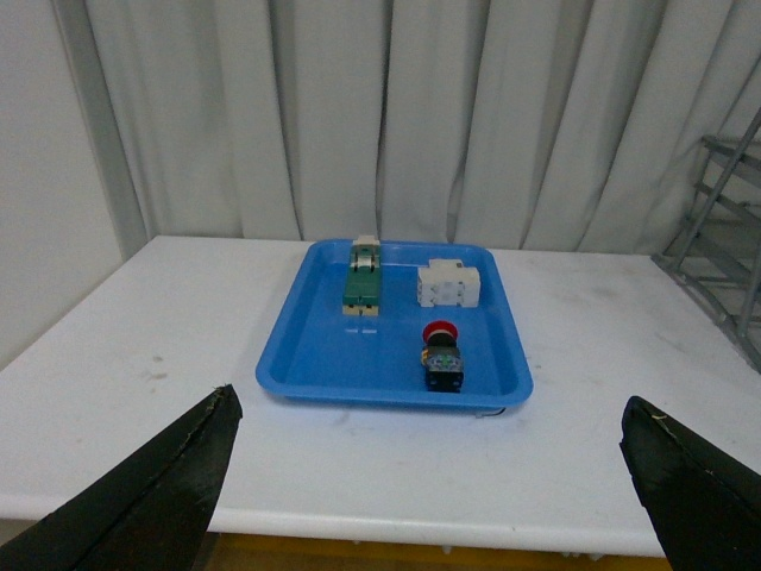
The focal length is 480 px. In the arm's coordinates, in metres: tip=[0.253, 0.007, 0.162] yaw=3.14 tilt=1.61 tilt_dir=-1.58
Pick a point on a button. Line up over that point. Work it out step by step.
Button: at (444, 358)
Where the gripper would land: below the image
Error right in the image ≈ 0.060 m
Error up in the image ≈ 0.301 m
Image right, in the arm's axes = (cos(yaw), sin(yaw)) = (cos(3.14), sin(3.14)) = (-1.000, 0.002)
Image up, in the arm's axes = (-sin(yaw), cos(yaw)) = (-0.002, -1.000)
Move = error right × image right + error up × image up = 0.060 × (-1.000, 0.002) + 0.301 × (-0.002, -1.000) = (-0.061, -0.301) m
Goal = tip + move = (0.253, 0.007) + (-0.061, -0.301) = (0.192, -0.294) m
Distance to move = √((-0.061)² + (-0.301)²) = 0.307 m
Lined up to begin with (within 0.02 m)? 0.307 ≥ 0.02, so no
